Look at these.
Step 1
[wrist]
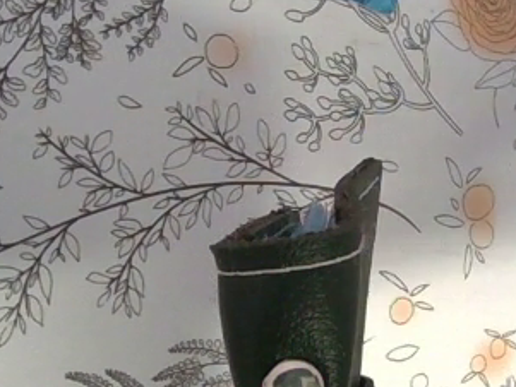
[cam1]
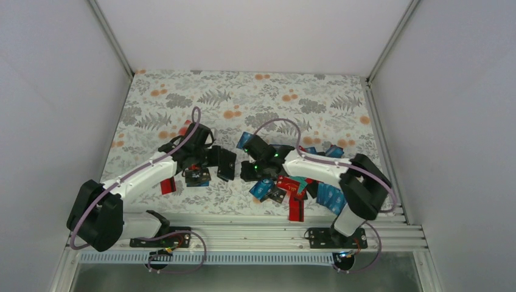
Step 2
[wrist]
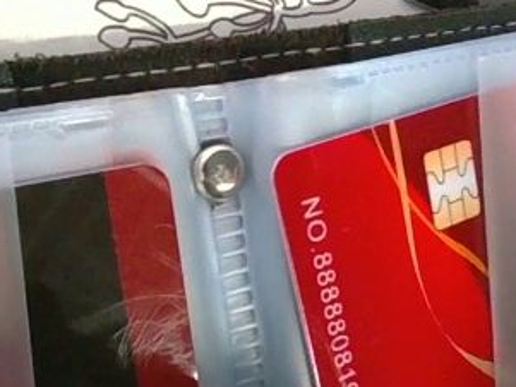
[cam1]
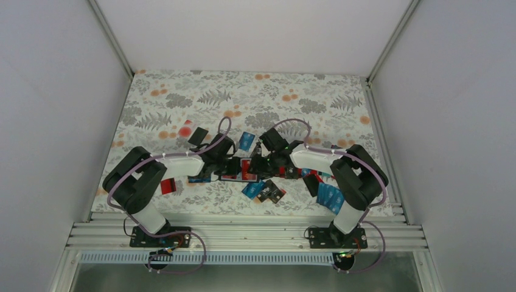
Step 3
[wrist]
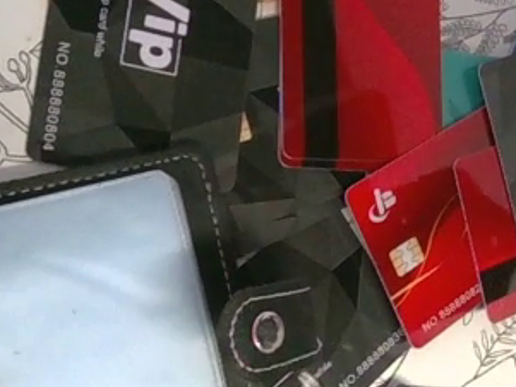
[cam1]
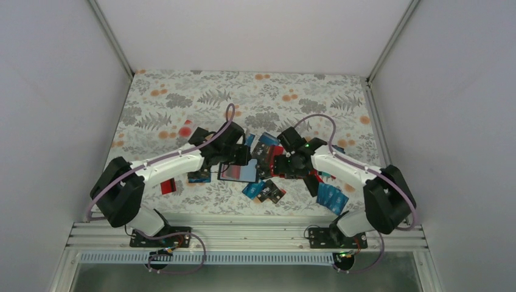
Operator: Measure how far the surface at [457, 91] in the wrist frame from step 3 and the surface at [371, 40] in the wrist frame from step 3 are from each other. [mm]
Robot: 35 mm
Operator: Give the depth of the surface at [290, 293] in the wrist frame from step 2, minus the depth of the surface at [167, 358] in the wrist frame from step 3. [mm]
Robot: -91 mm
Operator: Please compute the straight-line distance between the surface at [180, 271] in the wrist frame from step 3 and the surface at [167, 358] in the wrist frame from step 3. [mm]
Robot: 22 mm
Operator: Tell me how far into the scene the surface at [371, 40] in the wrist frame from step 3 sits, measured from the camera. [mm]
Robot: 218 mm
